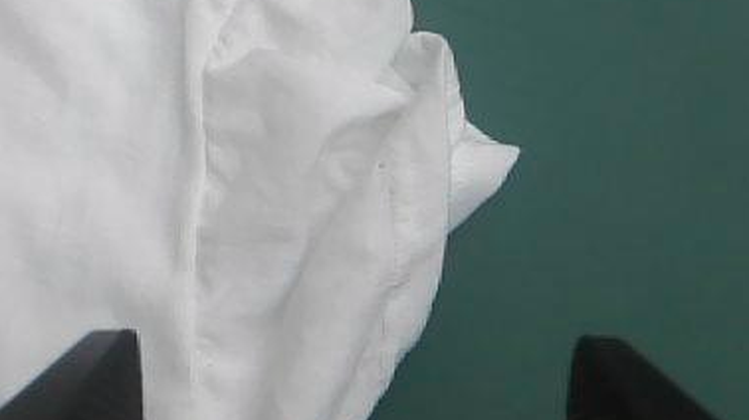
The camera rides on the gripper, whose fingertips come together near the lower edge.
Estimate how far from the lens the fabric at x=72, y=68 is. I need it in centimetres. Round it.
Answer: Its depth is about 32 cm.
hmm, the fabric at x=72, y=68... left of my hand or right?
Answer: The answer is left.
